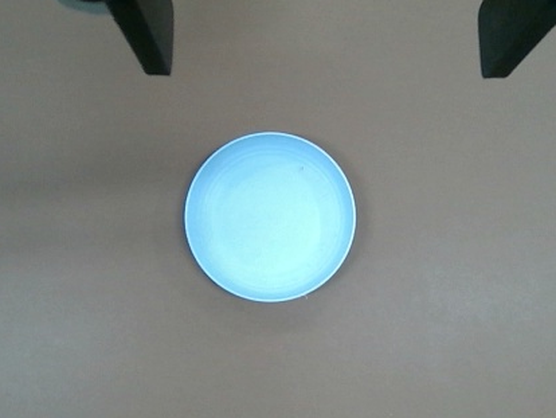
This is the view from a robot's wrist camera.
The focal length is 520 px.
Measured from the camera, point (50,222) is 64.0 cm away.
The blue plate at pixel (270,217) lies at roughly 62.7 cm from the camera.
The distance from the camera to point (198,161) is 64.7 cm.
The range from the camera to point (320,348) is 61.1 cm.
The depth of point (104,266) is 63.0 cm.
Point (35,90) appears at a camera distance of 66.4 cm.
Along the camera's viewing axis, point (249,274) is 61.8 cm out.
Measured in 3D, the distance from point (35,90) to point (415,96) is 47.4 cm.
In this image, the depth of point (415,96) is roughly 65.5 cm.
